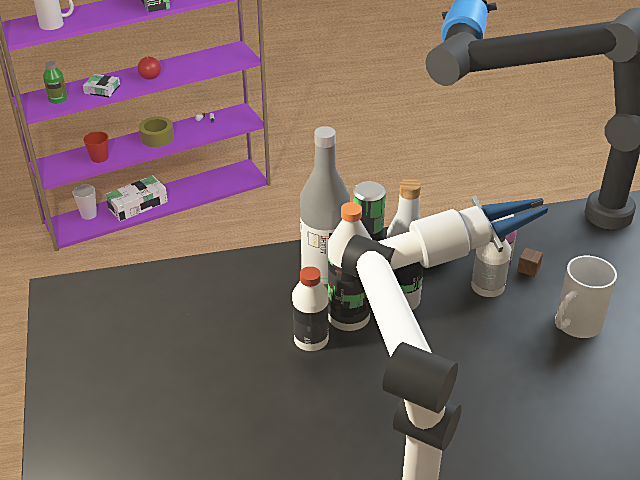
straight-line distance the block seen at (530, 262) to the bottle seen at (321, 204) (m)	0.4
measured depth of the surface at (78, 312) (m)	1.4
the surface at (59, 423) vs the block seen at (530, 262) nearer	surface at (59, 423)
the surface at (588, 144) to the surface at (78, 312) straight line (m)	2.4
distant one of the bottle seen at (321, 204), the surface at (588, 144)	surface at (588, 144)
front-most of the surface at (571, 328), the surface at (592, 203)	surface at (571, 328)
camera range to the surface at (145, 313) (m)	1.4
